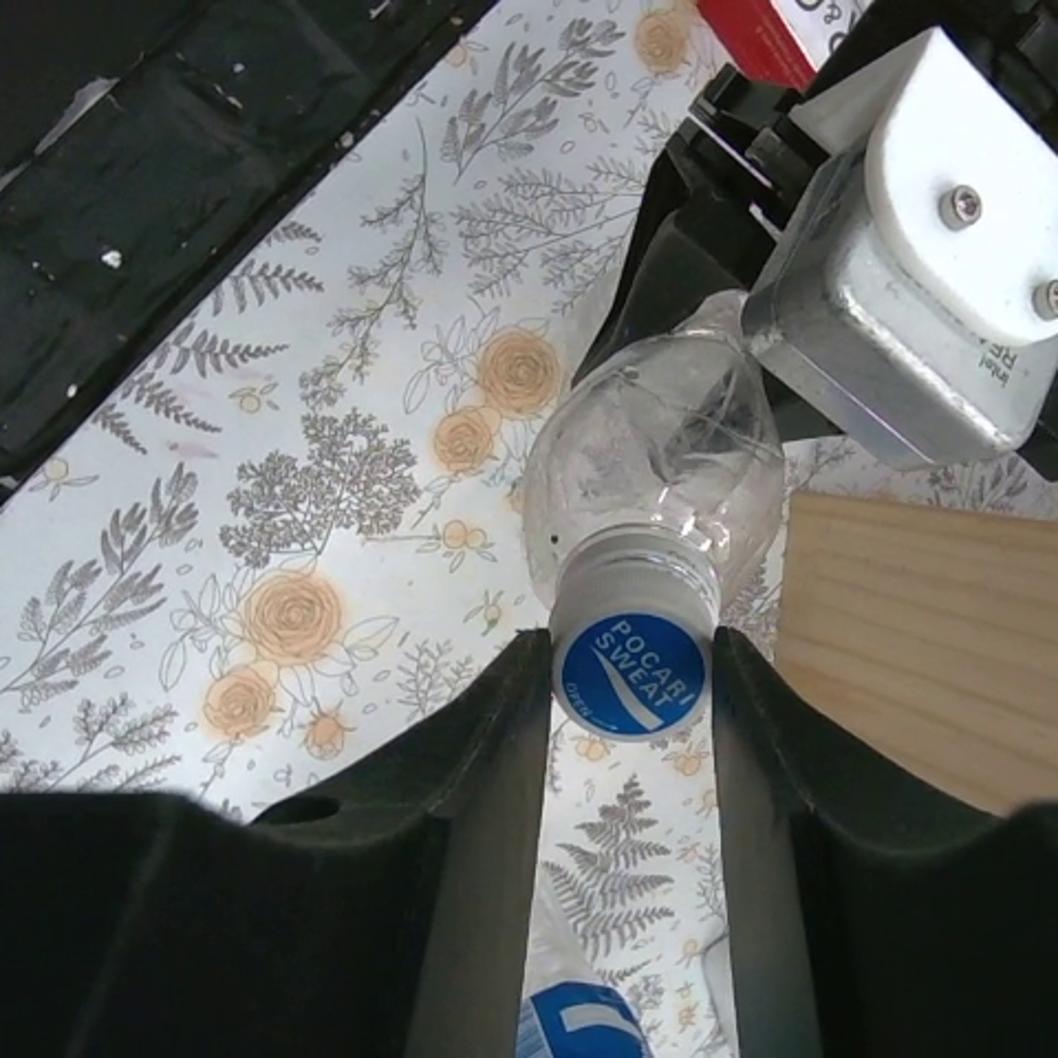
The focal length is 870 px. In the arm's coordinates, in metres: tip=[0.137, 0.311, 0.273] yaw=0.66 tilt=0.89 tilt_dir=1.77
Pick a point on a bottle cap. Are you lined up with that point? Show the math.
Bottle cap: pixel (635, 594)
Where the gripper would land, going straight down: (632, 649)
Error right in the image ≈ -0.001 m
Error up in the image ≈ 0.011 m
Image right, in the arm's axes = (cos(yaw), sin(yaw)) = (cos(0.66), sin(0.66)) = (0.790, 0.613)
Image up, in the arm's axes = (-sin(yaw), cos(yaw)) = (-0.613, 0.790)
Move = error right × image right + error up × image up = -0.001 × (0.790, 0.613) + 0.011 × (-0.613, 0.790) = (-0.008, 0.008) m
New position = tip + move = (0.137, 0.311) + (-0.008, 0.008) = (0.129, 0.319) m
Length of the move = √((-0.008)² + 0.008²) = 0.011 m
Lined up (within 0.02 m)? 0.011 < 0.02, so yes
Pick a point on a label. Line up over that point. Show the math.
Label: pixel (631, 671)
Where the gripper would land, going straight down: (632, 649)
Error right in the image ≈ -0.002 m
Error up in the image ≈ -0.002 m
Image right, in the arm's axes = (cos(yaw), sin(yaw)) = (cos(0.66), sin(0.66)) = (0.790, 0.613)
Image up, in the arm's axes = (-sin(yaw), cos(yaw)) = (-0.613, 0.790)
Move = error right × image right + error up × image up = -0.002 × (0.790, 0.613) + (-0.002) × (-0.613, 0.790) = (0.000, -0.003) m
New position = tip + move = (0.137, 0.311) + (0.000, -0.003) = (0.137, 0.308) m
Length of the move = √(0.000² + (-0.003)²) = 0.003 m
Lined up before moving (within 0.02 m)? 0.003 < 0.02, so yes
